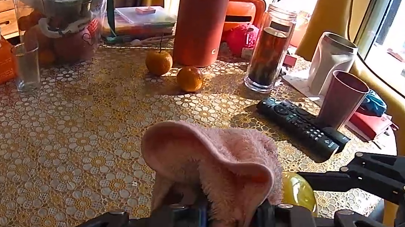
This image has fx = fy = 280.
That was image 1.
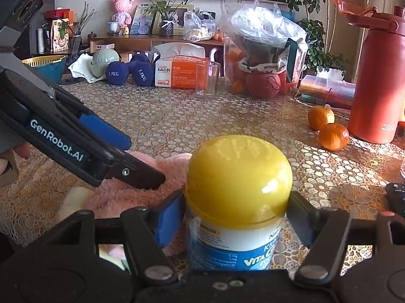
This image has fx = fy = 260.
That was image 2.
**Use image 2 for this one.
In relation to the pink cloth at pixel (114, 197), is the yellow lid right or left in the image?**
Right.

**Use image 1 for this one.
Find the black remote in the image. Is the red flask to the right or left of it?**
Left.

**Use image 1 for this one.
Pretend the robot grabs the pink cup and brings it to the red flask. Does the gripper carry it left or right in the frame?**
Left.

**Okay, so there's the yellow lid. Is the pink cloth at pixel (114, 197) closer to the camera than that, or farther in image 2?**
Farther.

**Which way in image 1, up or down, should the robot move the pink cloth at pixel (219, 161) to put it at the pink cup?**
Up.

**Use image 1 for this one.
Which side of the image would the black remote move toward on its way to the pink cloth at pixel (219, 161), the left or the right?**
Left.

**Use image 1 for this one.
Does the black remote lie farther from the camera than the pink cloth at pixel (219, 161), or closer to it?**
Farther.

